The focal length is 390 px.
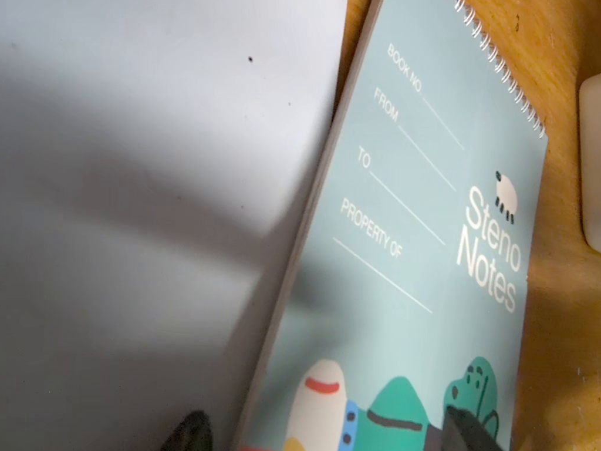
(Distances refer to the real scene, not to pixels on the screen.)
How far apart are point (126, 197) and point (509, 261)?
0.189 meters

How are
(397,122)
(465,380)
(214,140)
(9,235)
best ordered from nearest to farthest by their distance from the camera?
1. (9,235)
2. (214,140)
3. (397,122)
4. (465,380)

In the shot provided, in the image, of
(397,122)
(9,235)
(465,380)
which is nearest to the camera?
(9,235)

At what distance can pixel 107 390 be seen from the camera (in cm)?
8.8

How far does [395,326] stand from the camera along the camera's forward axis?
0.143 metres

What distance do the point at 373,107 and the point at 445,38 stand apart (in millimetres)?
67

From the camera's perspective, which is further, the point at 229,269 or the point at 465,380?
the point at 465,380

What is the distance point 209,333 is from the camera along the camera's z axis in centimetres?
10.3

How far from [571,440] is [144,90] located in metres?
0.319

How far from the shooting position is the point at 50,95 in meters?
0.083

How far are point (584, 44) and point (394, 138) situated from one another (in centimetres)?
33.3

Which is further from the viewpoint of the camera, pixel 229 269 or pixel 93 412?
pixel 229 269

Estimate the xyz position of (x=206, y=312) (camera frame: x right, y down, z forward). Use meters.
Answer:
(-0.023, 0.020, 0.103)

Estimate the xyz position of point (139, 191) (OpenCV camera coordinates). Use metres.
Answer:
(-0.037, -0.008, 0.093)

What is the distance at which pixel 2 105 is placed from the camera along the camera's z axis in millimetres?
78

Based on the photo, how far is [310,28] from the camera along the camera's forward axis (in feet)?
0.425

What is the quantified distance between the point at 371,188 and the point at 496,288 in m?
0.099

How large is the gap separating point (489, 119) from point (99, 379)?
196mm

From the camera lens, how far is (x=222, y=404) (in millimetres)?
105

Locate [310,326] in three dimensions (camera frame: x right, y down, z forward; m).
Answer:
(0.003, 0.028, 0.119)

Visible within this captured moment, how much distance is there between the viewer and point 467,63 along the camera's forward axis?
0.611ft

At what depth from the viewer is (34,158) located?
81 millimetres
